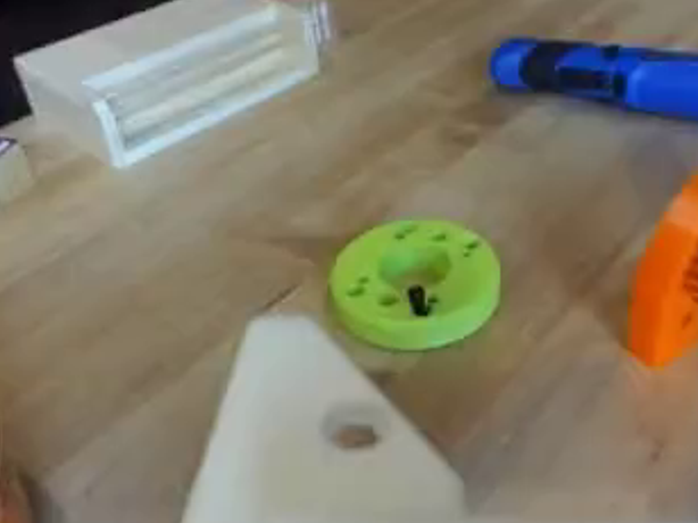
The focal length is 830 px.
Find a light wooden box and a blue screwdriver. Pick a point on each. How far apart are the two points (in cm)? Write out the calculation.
Light wooden box: pixel (153, 76), depth ≈ 58.0 cm
Blue screwdriver: pixel (669, 82), depth ≈ 55.8 cm
Offset in the image plane ≈ 35.6 cm
Depth offset = 58.0 - 55.8 = 2.2 cm
Distance = sqrt(offset in the image plane^2 + depth offset^2) = sqrt(35.6^2 + 2.2^2) = 35.7 cm
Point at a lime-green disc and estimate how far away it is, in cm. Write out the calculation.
Pixel: (414, 274)
Edge pixels: (330, 285), (499, 285)
Size in pixels = 499 - 330 = 169 px
Real size ≈ 8.7 cm
Depth = focal length * real size / size in pixels = 830 * 8.7 / 169 = 42.7 cm
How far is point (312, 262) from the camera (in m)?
0.472
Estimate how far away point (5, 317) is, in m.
0.446
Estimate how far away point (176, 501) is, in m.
0.346
